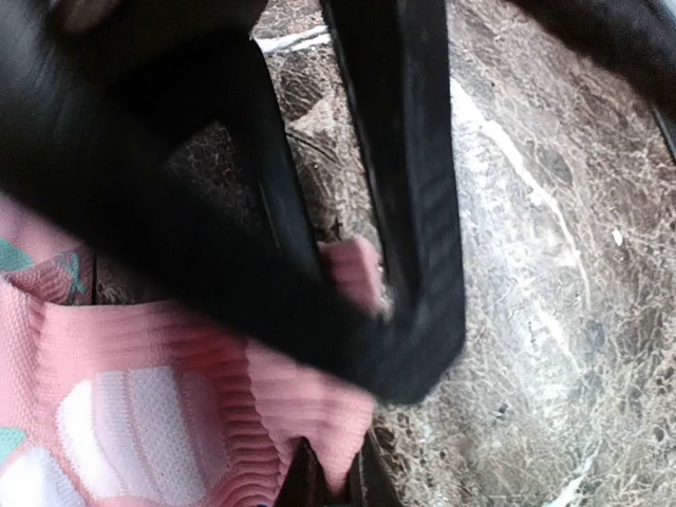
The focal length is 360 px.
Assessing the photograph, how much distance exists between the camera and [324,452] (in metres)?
0.075

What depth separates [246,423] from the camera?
0.091 meters

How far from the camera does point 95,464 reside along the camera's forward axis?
8.4cm

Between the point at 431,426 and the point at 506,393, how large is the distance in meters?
0.025

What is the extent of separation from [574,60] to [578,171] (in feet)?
0.151

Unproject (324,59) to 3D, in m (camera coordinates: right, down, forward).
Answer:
(-0.002, -0.068, 0.115)

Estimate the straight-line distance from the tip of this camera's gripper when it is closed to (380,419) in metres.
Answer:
0.016

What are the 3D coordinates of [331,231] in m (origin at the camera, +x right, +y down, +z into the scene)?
(0.001, -0.007, 0.108)

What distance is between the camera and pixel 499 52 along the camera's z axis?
0.105m

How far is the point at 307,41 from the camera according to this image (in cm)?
11.7

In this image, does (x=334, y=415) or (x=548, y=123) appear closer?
(x=334, y=415)

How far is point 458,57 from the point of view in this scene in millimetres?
107

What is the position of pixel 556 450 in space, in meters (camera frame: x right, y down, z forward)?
(0.073, 0.063, 0.089)

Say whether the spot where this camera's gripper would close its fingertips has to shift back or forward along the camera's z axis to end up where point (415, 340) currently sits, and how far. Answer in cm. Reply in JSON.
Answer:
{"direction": "back", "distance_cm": 4.7}

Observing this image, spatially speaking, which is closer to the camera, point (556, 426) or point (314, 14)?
point (556, 426)

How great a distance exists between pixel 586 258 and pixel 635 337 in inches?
1.33

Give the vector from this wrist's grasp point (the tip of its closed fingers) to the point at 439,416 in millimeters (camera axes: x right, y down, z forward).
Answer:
(30, -6, 5)

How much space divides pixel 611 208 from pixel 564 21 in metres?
0.077

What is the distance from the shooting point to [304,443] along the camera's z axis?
8.2cm

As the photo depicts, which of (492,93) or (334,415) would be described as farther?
(492,93)

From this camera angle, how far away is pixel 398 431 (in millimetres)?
99

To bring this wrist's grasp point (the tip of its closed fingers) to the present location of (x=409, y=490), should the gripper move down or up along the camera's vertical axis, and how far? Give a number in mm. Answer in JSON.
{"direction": "down", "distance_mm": 20}

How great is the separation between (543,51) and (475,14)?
0.029 meters

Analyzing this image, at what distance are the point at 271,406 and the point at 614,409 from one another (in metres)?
0.110

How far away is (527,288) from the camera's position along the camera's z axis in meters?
0.097
